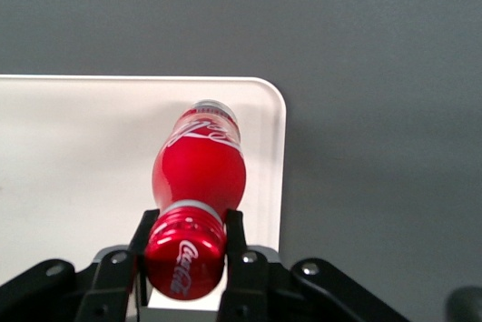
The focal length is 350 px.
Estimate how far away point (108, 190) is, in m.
0.380
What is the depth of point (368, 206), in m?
0.371
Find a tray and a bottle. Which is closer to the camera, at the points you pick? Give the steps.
Tray: pixel (34, 164), depth ≈ 37.7 cm
Bottle: pixel (198, 168), depth ≈ 16.7 cm
Depths: 16.7 < 37.7
Answer: bottle
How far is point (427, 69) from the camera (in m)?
0.337
